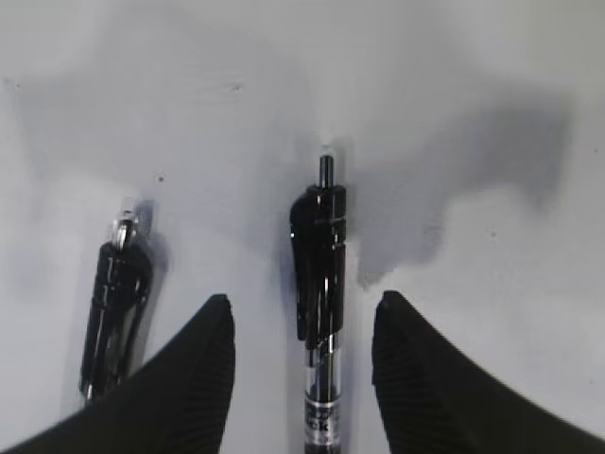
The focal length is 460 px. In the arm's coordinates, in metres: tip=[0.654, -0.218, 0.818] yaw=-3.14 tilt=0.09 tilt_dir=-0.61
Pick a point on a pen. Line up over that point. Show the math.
Pen: at (318, 224)
Spot straight below the gripper: (302, 279)
Offset right in the image ≈ 0.005 m
Offset up in the image ≈ 0.017 m
Image right, in the arm's axes = (cos(yaw), sin(yaw)) = (cos(-3.14), sin(-3.14)) = (-1.000, -0.002)
Image up, in the arm's axes = (-sin(yaw), cos(yaw)) = (0.002, -1.000)
Move = offset right × image right + offset up × image up = 0.005 × (-1.000, -0.002) + 0.017 × (0.002, -1.000) = (-0.005, -0.017) m
New position = tip + move = (0.654, -0.218) + (-0.005, -0.017) = (0.649, -0.235) m
Length of the move = √((-0.005)² + (-0.017)²) = 0.018 m
Lined up to begin with (within 0.02 m)? 0.018 < 0.02, so yes
